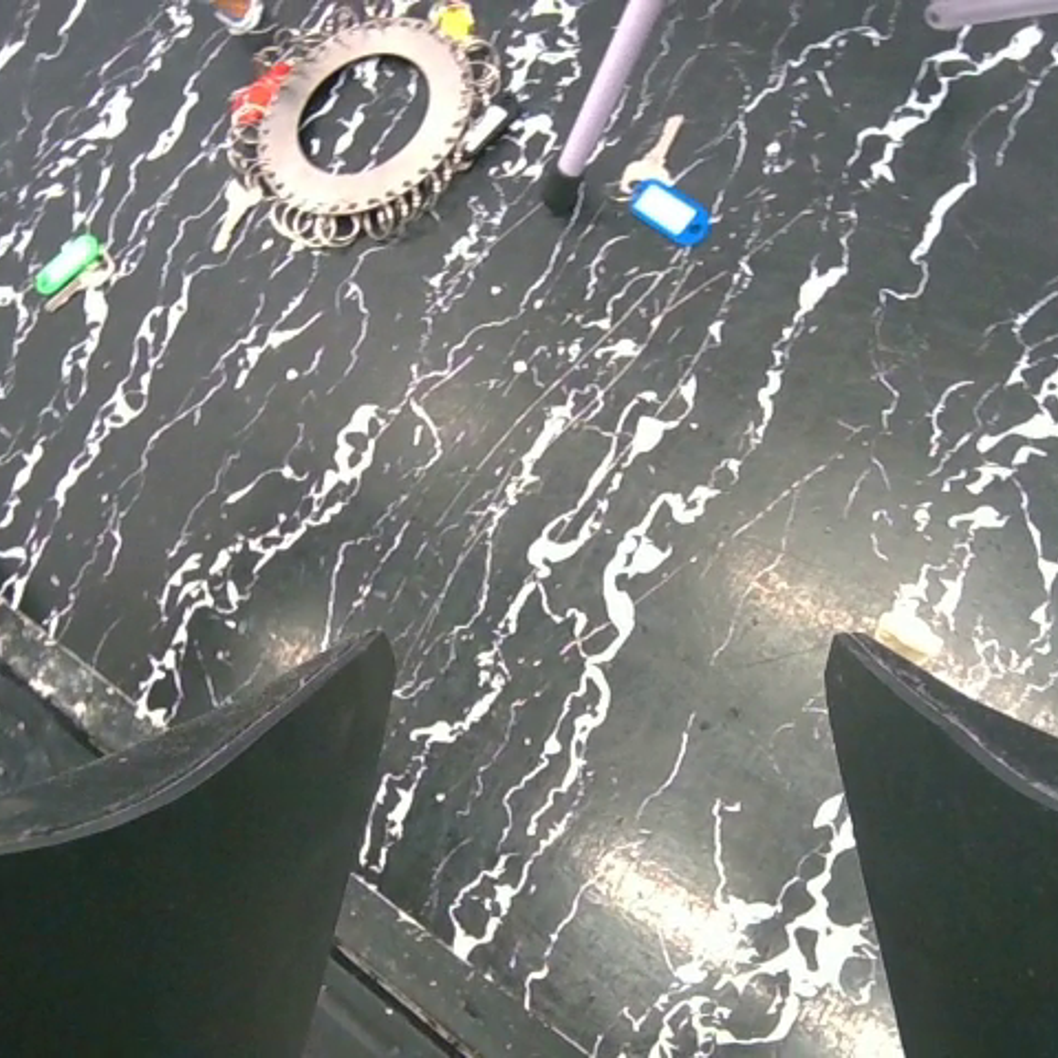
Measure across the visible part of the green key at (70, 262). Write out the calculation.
Actual size ≈ 4.9 cm
Endpoints: (40, 293), (94, 239)
Size in pixels = √((94 − 40)² + (293 − 239)²) = 76 px
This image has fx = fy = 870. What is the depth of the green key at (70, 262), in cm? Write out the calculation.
Depth = focal length × actual size / size in pixels = 870 × 4.9 / 76 = 56.1 cm
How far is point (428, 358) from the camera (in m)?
0.47
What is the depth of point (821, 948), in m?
0.35
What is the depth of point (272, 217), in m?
0.52
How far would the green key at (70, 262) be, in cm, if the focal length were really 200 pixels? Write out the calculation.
Depth = focal length × actual size / size in pixels = 200 × 4.9 / 76 = 12.9 cm
